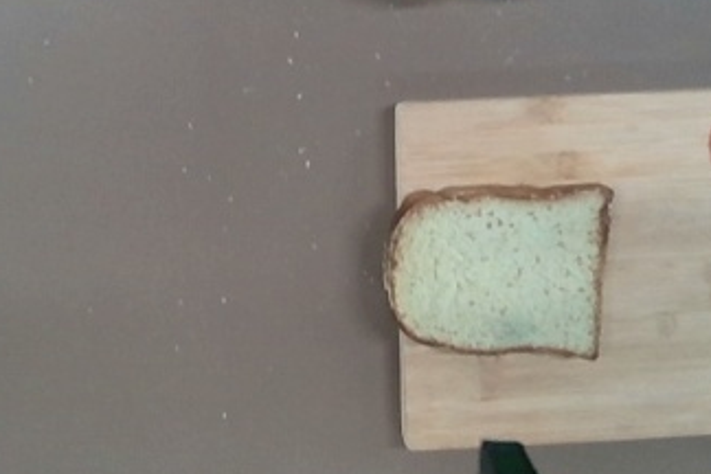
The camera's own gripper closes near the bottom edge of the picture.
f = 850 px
* **gripper lateral delta to the bread slice at (494, 268):** Right: 0.14 metres.
